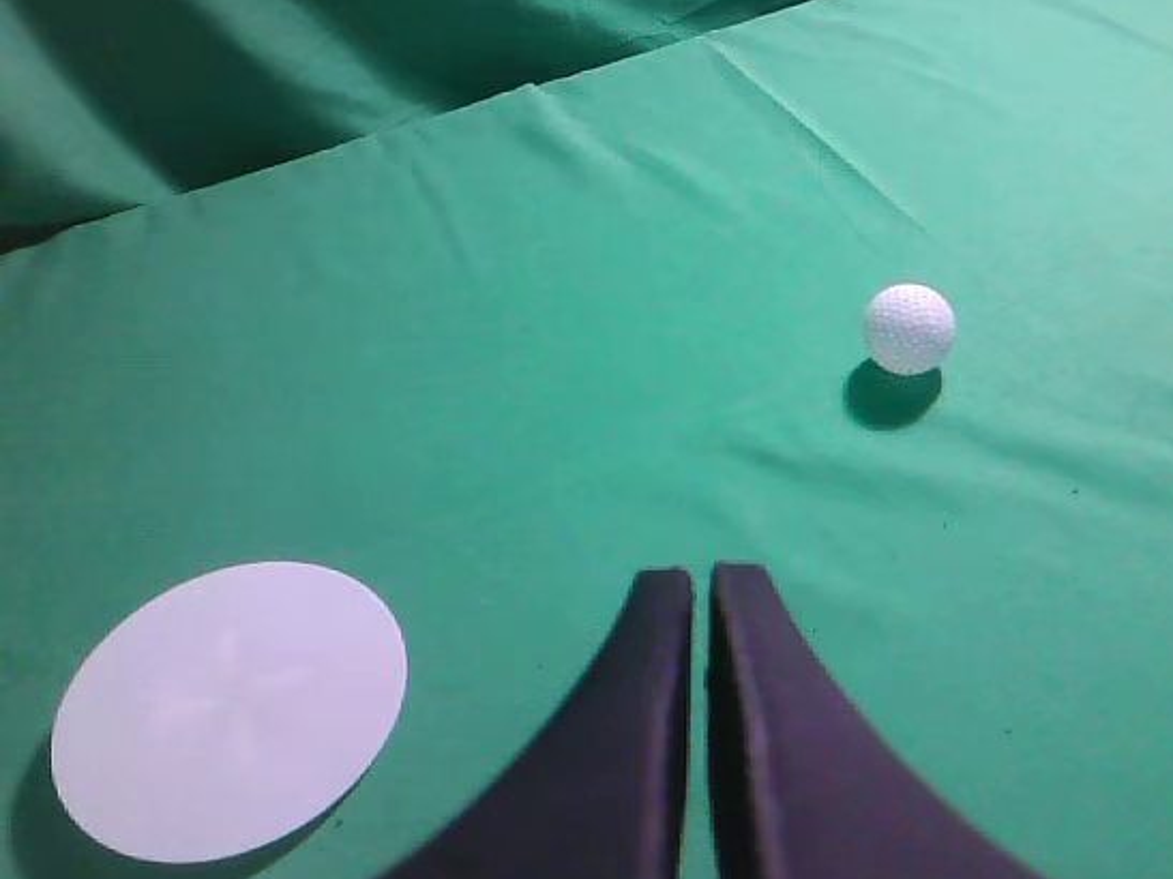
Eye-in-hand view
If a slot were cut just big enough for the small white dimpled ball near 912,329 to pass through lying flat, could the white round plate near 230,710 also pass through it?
No
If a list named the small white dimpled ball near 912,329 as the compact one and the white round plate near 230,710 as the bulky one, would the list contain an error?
No
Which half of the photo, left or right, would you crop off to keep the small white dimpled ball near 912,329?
Left
